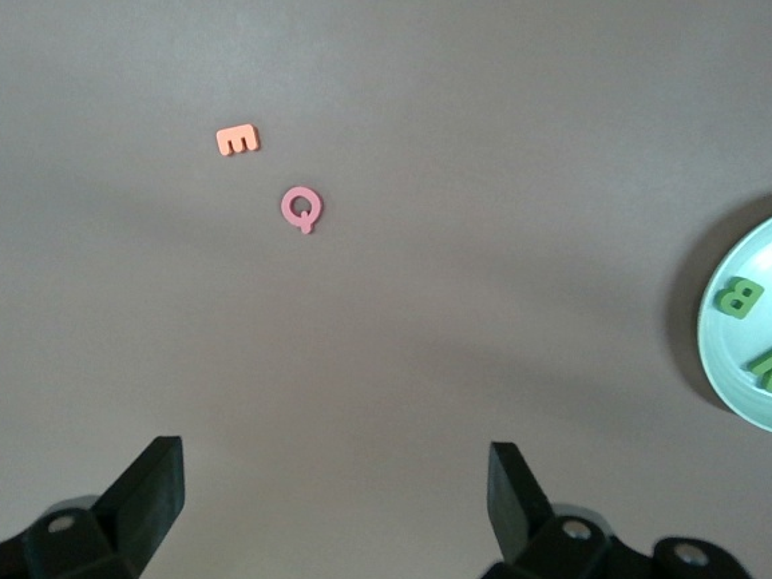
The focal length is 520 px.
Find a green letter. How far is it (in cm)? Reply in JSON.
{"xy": [735, 301], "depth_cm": 41.5}
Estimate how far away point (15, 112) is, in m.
0.439
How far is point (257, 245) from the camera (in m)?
0.446
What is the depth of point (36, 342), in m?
0.486
